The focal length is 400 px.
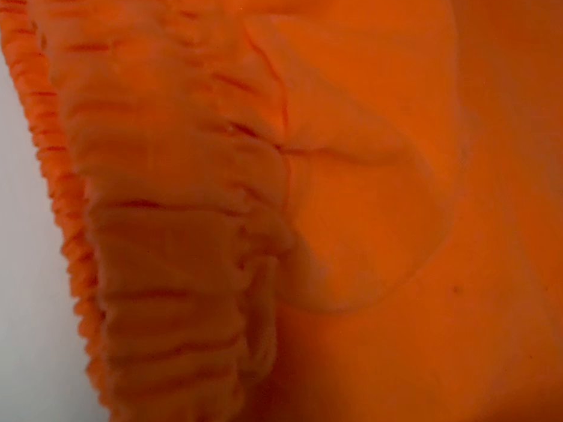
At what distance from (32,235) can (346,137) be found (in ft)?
0.31

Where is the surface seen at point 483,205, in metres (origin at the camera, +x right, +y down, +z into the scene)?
(0.066, -0.003, 0.167)

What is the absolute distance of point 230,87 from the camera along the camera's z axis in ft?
0.36

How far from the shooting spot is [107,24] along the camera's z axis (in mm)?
89

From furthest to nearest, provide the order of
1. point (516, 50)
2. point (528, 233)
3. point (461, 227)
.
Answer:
point (516, 50)
point (528, 233)
point (461, 227)

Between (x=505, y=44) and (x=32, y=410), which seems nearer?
(x=32, y=410)

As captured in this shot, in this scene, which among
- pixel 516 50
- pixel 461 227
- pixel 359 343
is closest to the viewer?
pixel 359 343

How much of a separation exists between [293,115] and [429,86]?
0.188 ft

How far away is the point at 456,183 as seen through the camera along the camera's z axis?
6.24 inches

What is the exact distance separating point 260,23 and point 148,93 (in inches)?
1.94

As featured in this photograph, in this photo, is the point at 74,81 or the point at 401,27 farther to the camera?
the point at 401,27

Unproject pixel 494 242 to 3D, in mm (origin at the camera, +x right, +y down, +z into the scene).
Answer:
(69, 9, 167)

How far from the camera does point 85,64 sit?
83 millimetres

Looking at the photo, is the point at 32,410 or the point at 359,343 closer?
the point at 32,410

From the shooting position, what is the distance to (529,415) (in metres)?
0.16

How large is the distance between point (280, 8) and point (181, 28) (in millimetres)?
38

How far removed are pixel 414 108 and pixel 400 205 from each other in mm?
31

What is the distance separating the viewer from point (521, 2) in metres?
0.21

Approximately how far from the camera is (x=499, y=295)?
0.16 m

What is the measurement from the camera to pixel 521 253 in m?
0.17

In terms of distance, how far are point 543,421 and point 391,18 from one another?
0.439ft

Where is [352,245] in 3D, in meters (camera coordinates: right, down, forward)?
(0.019, 0.009, 0.134)

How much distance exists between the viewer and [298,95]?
124 millimetres
